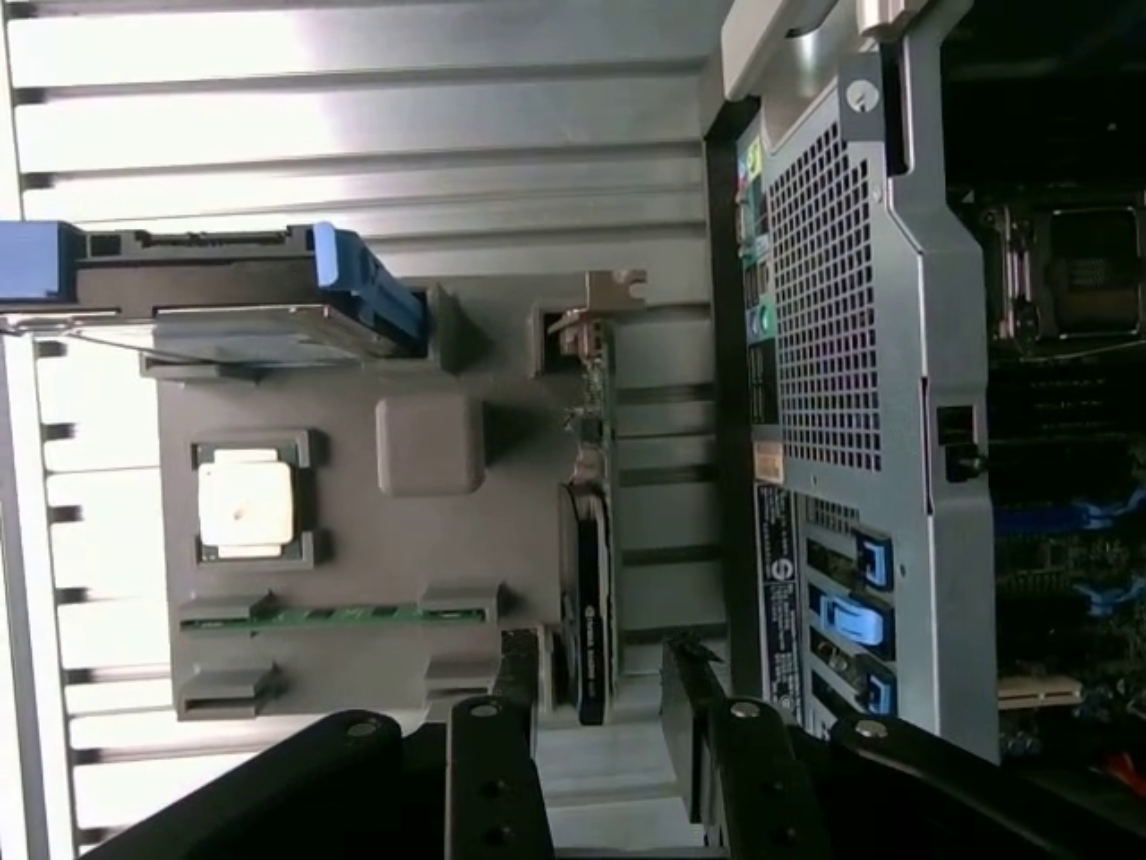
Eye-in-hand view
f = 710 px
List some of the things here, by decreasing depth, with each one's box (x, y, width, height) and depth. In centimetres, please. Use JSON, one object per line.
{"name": "gray component tray", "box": [158, 274, 426, 441], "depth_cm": 34.2}
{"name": "green RAM stick", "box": [181, 604, 304, 28], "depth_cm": 31.8}

